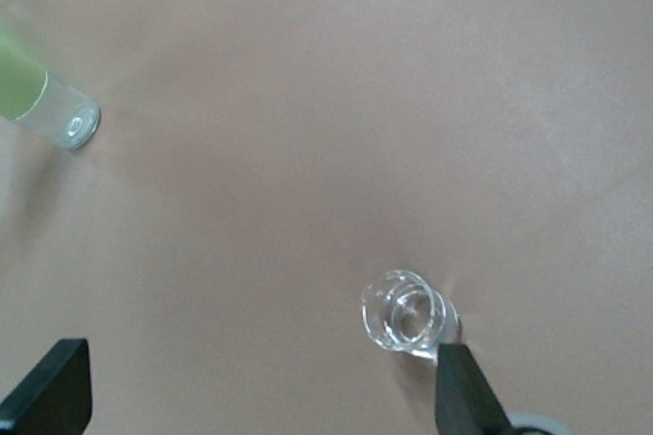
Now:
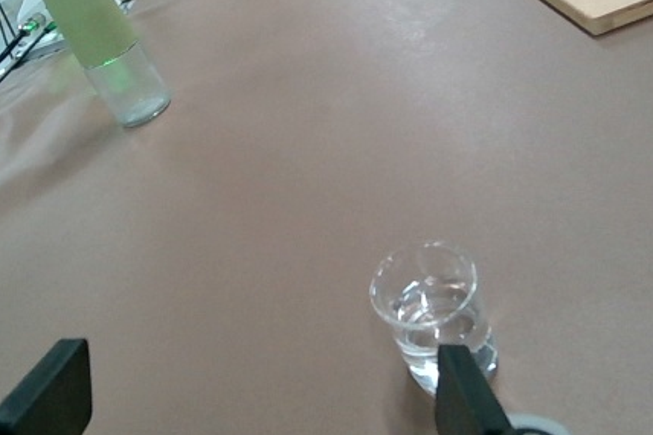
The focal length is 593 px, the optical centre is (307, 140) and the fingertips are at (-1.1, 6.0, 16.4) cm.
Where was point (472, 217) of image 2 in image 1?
[413, 195]
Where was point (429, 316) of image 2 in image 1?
[405, 301]
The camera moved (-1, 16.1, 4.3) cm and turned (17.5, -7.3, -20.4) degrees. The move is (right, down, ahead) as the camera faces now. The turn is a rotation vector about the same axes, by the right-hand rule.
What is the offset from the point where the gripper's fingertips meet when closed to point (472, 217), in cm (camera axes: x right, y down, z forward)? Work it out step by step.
Match in image 1: (413, 195)
Lens distortion: small
With the camera's turn undone = (413, 195) rotated by (-17.5, 7.3, 20.4) degrees = (442, 444)
Parallax in y = 444 − 217 = 227 px
Pixels from centre = 444 − 140 = 304 px
Depth = (focal length × move down − pixels from centre × move ahead) / parallax = (593 × 16.1 − 304 × 4.3) / 227 = (9547.3 − 1307.2) / 227 = 8240.1 / 227 = 36.3 cm
Right of the camera = (x − centre x) × depth / focal length = (472 − 307) × 36.3 / 593 = 10.1 cm
Down from the camera = (y − centre y) × depth / focal length = (217 − 140) × 36.3 / 593 = 4.7 cm
From the fingertips = (right, down, depth) − fingertips = (10.1, 4.7, 36.3) − (-1.1, 6.0, 16.4) = (11.2, -1.3, 19.9) cm
Between the fingers? no
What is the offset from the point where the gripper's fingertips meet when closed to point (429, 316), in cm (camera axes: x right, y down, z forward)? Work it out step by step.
Match in image 1: (405, 301)
Lens distortion: small
With the camera's turn undone = (405, 301) rotated by (-17.5, 7.3, 20.4) degrees = (395, 570)
Parallax in y = 570 − 316 = 254 px
Pixels from centre = 570 − 140 = 430 px
Depth = (focal length × move down − pixels from centre × move ahead) / parallax = (593 × 16.1 − 430 × 4.3) / 254 = (9547.3 − 1849) / 254 = 7698.3 / 254 = 30.3 cm
Right of the camera = (x − centre x) × depth / focal length = (429 − 307) × 30.3 / 593 = 6.2 cm
Down from the camera = (y − centre y) × depth / focal length = (316 − 140) × 30.3 / 593 = 9.0 cm
From the fingertips = (right, down, depth) − fingertips = (6.2, 9.0, 30.3) − (-1.1, 6.0, 16.4) = (7.3, 3.0, 13.9) cm
Between the fingers? no
